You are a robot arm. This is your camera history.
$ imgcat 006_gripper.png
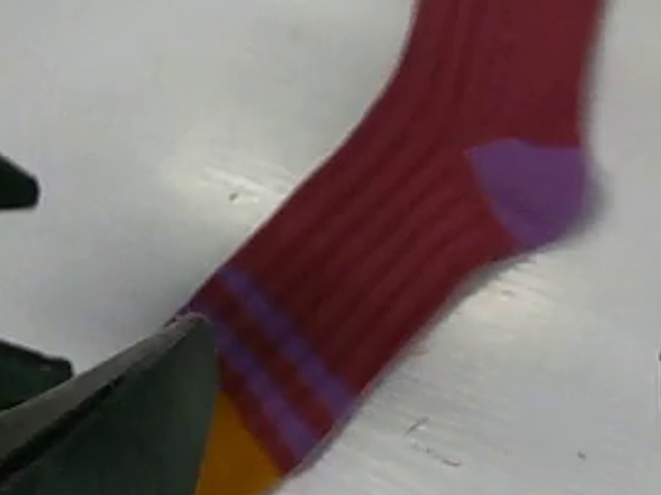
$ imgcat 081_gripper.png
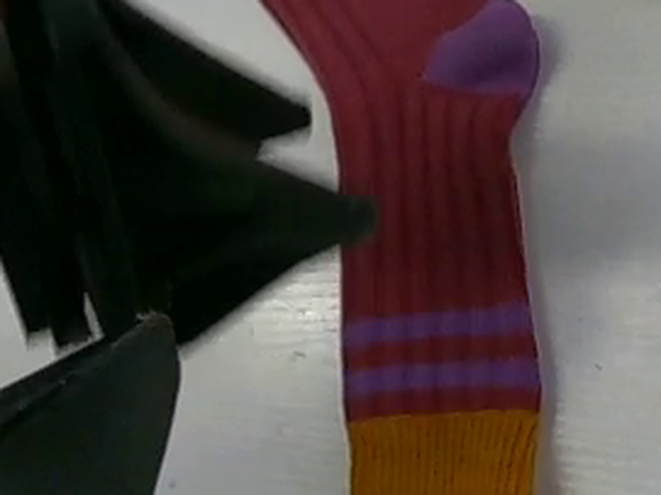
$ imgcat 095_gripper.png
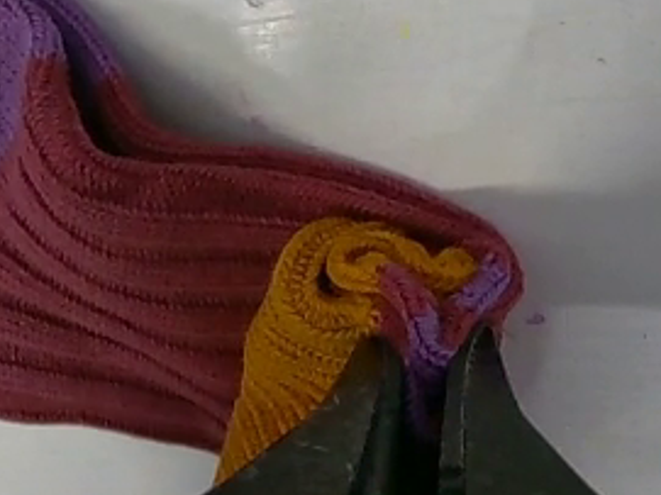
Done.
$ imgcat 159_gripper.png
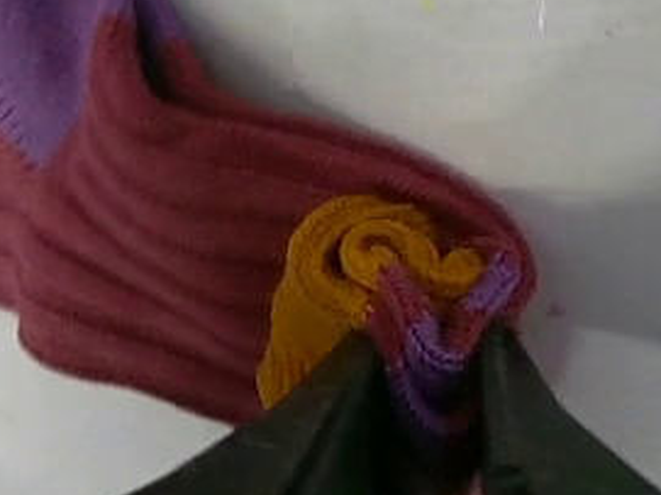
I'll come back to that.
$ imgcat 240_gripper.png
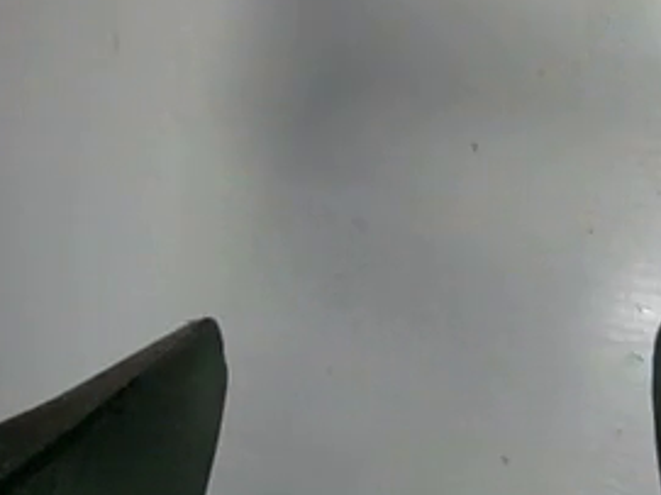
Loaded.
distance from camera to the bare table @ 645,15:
31 cm
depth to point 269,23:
46 cm
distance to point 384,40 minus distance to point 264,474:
-11 cm
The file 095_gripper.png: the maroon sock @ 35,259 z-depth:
17 cm
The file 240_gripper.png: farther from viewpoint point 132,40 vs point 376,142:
point 132,40
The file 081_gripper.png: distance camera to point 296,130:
32 cm
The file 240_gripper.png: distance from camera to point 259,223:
49 cm
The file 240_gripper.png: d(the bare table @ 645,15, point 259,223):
24 cm
